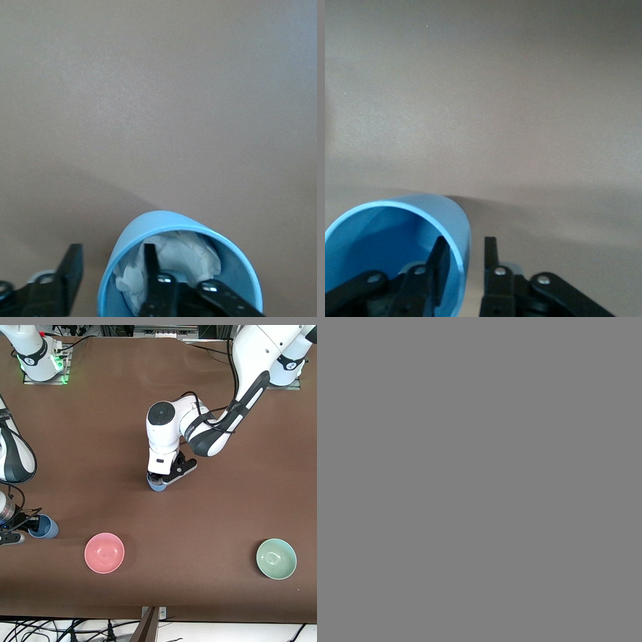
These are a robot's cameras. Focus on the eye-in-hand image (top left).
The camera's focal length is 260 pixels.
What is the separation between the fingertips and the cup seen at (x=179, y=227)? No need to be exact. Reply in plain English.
The gap between the jaw tips and the cup seen at (x=179, y=227) is about 0.05 m.

